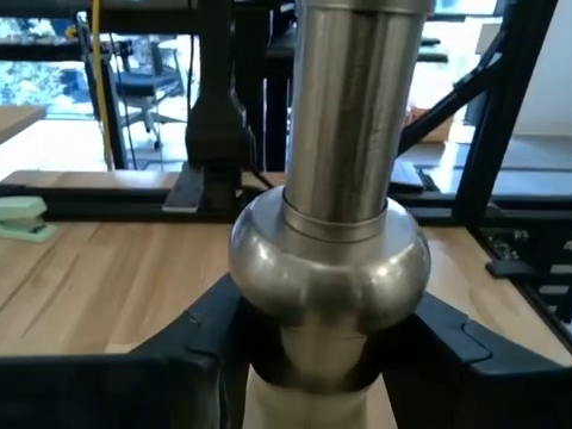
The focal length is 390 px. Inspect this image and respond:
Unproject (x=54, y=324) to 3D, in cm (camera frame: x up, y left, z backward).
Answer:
(-11.7, 24.7, -39.5)

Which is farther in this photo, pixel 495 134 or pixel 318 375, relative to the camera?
pixel 495 134

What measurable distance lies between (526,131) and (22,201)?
10.736 feet

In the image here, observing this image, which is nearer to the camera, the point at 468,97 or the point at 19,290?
the point at 19,290

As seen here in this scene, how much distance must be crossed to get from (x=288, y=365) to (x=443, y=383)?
0.031m

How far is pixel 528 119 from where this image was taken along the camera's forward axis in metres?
2.880

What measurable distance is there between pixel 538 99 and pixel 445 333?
336.8 cm

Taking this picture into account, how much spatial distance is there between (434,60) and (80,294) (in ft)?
2.342

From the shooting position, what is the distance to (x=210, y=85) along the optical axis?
470 mm

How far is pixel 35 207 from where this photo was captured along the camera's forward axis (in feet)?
1.686

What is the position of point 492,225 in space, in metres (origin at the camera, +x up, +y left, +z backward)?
(-0.017, -0.308, -0.588)

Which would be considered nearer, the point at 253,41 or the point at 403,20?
the point at 403,20

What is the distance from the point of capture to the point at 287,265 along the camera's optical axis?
0.234 ft

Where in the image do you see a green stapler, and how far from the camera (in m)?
(8,215), 0.513 m

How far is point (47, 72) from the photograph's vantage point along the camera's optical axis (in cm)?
267.9

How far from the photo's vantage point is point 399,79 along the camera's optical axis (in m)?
0.063

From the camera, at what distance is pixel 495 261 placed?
1.703 feet

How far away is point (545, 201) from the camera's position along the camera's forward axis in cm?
63.3
